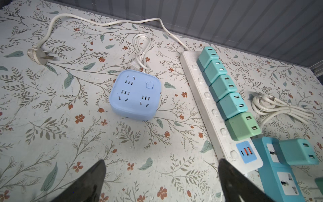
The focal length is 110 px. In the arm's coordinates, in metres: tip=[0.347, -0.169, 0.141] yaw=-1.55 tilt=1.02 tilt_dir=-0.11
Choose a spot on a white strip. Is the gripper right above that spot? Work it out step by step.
White strip: at (208, 106)
Where the gripper would land: (145, 170)
Error right in the picture: about 0.131 m
Error up in the picture: about 0.116 m
Picture right, in the arm's axes = (cos(yaw), sin(yaw)) = (cos(-1.55), sin(-1.55)) = (0.021, -1.000)
Picture up, in the arm's axes = (-sin(yaw), cos(yaw)) = (1.000, 0.021)
Move = error right * picture right + error up * picture up = 0.131 * (0.021, -1.000) + 0.116 * (1.000, 0.021) = (0.119, -0.129) m
Target = tip + move = (0.347, -0.169) + (0.119, -0.129) = (0.466, -0.298) m
Length of the move = sqrt(0.119^2 + (-0.129)^2) = 0.176 m
Lined up (within 0.02 m)? 0.176 >= 0.02, so no
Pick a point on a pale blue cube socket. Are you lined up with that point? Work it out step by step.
Pale blue cube socket: at (135, 95)
Where the gripper would land: (145, 170)
Error right in the picture: about -0.030 m
Error up in the picture: about 0.124 m
Picture right, in the arm's axes = (cos(yaw), sin(yaw)) = (cos(-1.55), sin(-1.55)) = (0.021, -1.000)
Picture up, in the arm's axes = (-sin(yaw), cos(yaw)) = (1.000, 0.021)
Move = error right * picture right + error up * picture up = -0.030 * (0.021, -1.000) + 0.124 * (1.000, 0.021) = (0.123, 0.033) m
Target = tip + move = (0.347, -0.169) + (0.123, 0.033) = (0.470, -0.136) m
Length of the move = sqrt(0.123^2 + 0.033^2) = 0.127 m
Lined up (within 0.02 m)? 0.127 >= 0.02, so no
